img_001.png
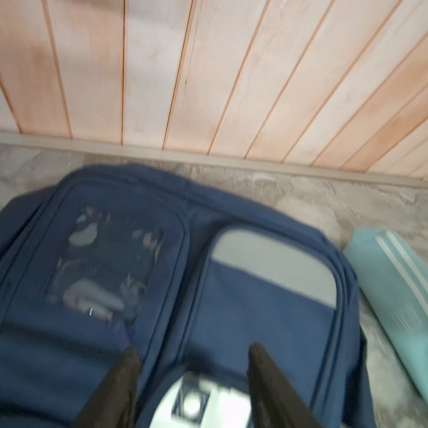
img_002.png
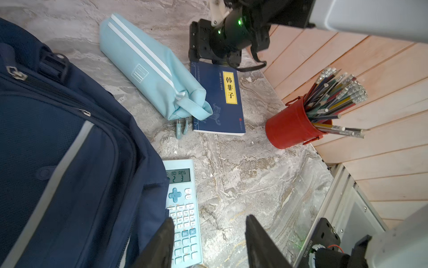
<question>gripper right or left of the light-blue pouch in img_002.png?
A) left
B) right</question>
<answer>B) right</answer>
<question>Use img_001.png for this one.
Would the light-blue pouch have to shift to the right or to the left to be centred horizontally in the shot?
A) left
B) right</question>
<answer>A) left</answer>
